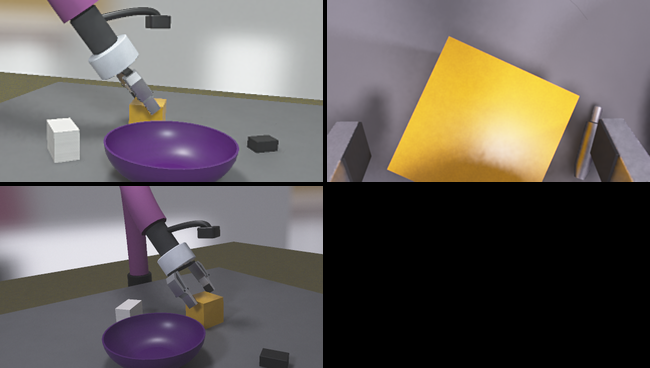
> Camera distance of the surface at [342, 2]?
19.4 cm.
> Is the distance from the camera to the plug @ [586, 144] greater than the distance to the surface at [489, 95]?
Yep.
> Give me the range from the camera to the surface at [507, 96].
13.4 cm.
> what depth is the surface at [418, 59] at
19.4 cm.
> How far does the camera sit from the block @ [482, 121]?
13.3 cm.
> From where the camera is, is the surface at [626, 20] the more distant one compared to the surface at [429, 110]?
Yep.
> I'd like the distance from the camera to the surface at [546, 45].
19.8 cm.
